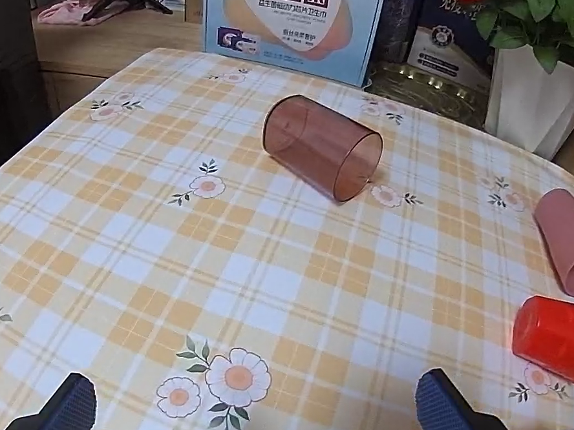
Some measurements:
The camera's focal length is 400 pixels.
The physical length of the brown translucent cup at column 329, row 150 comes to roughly 107mm.
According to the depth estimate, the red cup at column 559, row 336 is 224mm from the camera.
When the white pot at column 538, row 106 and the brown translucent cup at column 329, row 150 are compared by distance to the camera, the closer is the brown translucent cup.
